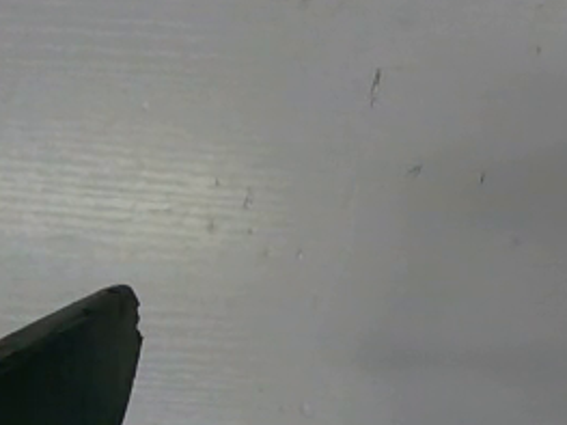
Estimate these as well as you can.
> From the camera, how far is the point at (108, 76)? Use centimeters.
27.2
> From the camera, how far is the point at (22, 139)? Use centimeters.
27.6
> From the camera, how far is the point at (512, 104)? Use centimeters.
24.6
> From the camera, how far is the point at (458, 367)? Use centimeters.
24.3
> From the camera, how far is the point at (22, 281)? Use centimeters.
27.1
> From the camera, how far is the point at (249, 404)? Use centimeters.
25.4
